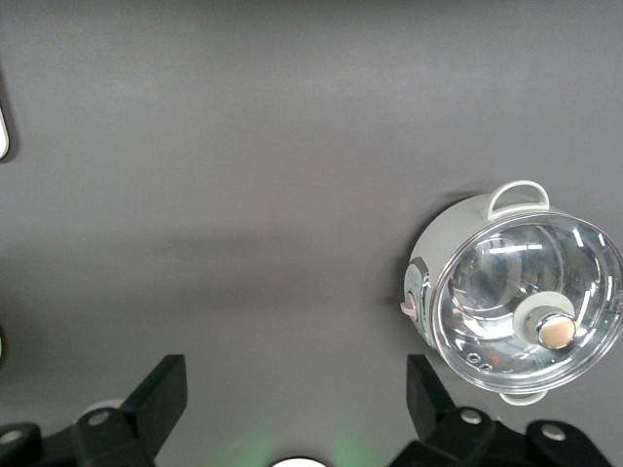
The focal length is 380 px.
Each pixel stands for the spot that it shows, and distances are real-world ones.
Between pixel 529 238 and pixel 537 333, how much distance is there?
0.162 metres

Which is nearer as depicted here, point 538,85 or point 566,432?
point 566,432

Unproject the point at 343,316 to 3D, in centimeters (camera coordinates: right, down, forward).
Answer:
(4.7, 13.2, 60.8)

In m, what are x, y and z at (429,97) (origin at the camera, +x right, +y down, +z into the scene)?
(0.160, -0.190, 0.518)

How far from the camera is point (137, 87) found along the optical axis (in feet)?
1.686

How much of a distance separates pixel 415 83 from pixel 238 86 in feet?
0.790

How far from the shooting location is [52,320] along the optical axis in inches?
23.99

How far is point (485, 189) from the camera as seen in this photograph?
1.812 ft

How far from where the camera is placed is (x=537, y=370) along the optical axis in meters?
0.461

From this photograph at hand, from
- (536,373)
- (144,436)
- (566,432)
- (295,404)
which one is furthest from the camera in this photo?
(295,404)

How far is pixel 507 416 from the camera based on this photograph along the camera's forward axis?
2.173ft

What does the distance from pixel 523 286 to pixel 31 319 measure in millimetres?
772

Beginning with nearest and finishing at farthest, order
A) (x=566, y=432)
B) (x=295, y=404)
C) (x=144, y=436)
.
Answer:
(x=566, y=432) → (x=144, y=436) → (x=295, y=404)

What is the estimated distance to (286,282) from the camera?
0.592 metres

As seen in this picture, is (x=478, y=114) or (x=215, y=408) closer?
(x=478, y=114)

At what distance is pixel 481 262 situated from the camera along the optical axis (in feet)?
1.837

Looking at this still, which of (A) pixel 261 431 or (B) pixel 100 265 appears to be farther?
(A) pixel 261 431

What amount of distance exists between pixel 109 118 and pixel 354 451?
0.683 metres

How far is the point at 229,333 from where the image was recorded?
0.616 m

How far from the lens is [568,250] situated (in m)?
0.502

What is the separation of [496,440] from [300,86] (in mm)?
493

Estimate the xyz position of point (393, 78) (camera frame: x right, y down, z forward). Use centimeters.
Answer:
(10.9, -21.4, 51.1)

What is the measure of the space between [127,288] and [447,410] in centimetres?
58.8
